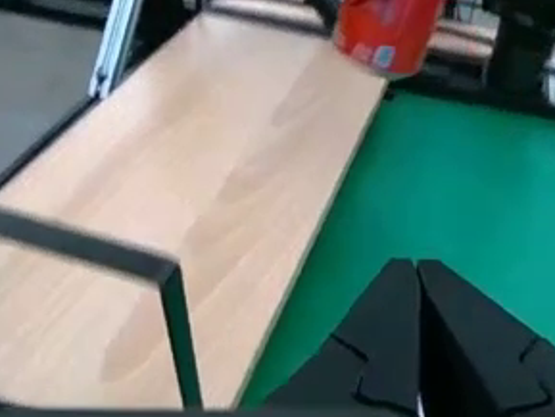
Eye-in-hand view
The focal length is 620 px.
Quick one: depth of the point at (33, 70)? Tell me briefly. Close to 217 cm.
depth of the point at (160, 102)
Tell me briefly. It's roughly 50 cm from the lens.
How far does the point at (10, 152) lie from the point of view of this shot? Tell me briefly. It's 181 cm away.
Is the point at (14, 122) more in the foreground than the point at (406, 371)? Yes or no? no
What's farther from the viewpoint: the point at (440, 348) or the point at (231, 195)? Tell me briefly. The point at (231, 195) lies farther out.
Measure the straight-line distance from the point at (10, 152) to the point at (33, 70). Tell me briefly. Best guess: 48 cm.
